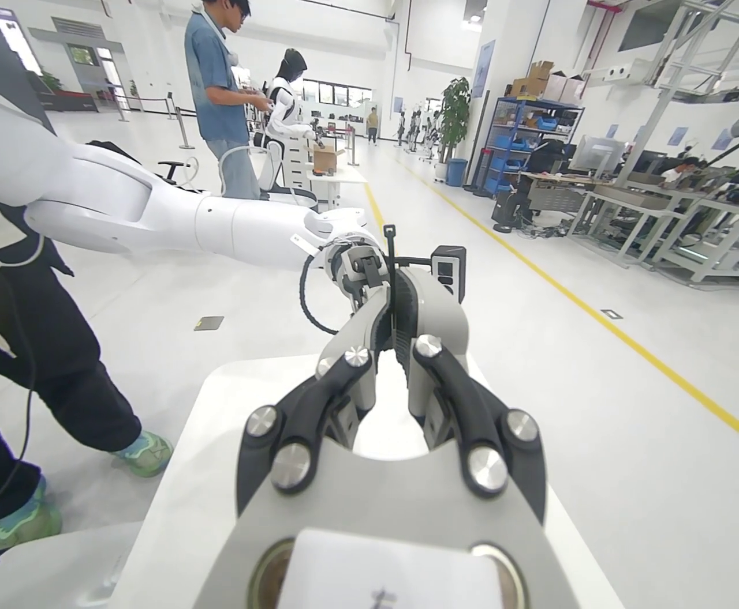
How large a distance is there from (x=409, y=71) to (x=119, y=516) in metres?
7.925

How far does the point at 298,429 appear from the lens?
0.213 ft

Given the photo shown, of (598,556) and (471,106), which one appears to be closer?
(598,556)

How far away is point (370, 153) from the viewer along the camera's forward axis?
6215mm

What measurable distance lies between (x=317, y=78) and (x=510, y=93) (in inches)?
169.97

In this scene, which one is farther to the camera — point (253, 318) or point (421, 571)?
point (253, 318)

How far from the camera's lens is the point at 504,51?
12.939 ft

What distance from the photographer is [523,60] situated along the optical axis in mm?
4012

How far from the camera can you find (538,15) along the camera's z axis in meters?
3.753

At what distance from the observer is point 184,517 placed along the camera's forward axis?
0.345 m

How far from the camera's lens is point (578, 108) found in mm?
3967

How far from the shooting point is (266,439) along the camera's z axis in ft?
0.216

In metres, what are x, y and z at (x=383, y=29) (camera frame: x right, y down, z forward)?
(-0.190, -5.630, 5.660)

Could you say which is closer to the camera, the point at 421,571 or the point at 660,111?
the point at 421,571

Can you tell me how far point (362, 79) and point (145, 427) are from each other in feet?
24.155

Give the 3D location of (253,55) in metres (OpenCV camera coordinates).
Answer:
(-2.931, -4.871, 5.465)

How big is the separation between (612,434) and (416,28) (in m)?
7.844
